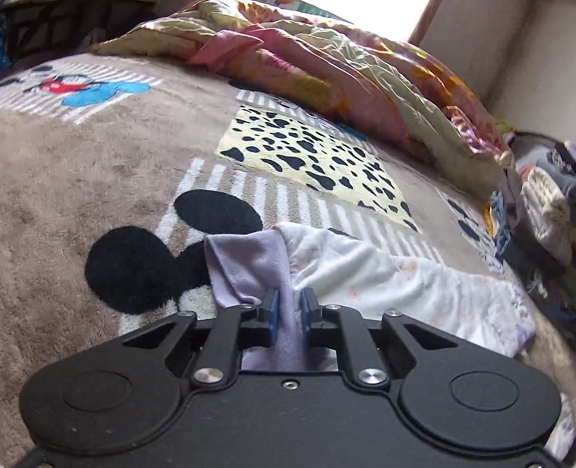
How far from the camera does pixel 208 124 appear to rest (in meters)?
0.35

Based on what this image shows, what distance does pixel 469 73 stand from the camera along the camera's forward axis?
136.6 centimetres

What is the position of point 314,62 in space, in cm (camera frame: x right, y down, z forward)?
(7.1, -46.0, 63.6)

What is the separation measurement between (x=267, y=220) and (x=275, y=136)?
0.22 meters

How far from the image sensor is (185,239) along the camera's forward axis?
0.617 ft

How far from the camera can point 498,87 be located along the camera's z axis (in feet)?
4.53

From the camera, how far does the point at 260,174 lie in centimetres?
30.0

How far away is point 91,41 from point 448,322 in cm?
180.0

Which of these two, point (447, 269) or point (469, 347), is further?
point (447, 269)

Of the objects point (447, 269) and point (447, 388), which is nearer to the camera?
point (447, 388)

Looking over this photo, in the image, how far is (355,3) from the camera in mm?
1196

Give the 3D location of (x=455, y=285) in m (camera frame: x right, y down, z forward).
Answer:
(0.181, 0.056, 0.255)

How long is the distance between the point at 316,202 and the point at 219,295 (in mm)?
175

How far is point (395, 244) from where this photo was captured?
1.005 ft

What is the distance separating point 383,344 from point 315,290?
8.3 centimetres

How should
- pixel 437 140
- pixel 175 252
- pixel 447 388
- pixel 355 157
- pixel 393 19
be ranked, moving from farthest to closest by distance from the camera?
pixel 393 19 > pixel 437 140 > pixel 355 157 > pixel 175 252 > pixel 447 388

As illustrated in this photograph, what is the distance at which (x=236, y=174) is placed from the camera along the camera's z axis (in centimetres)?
28.1
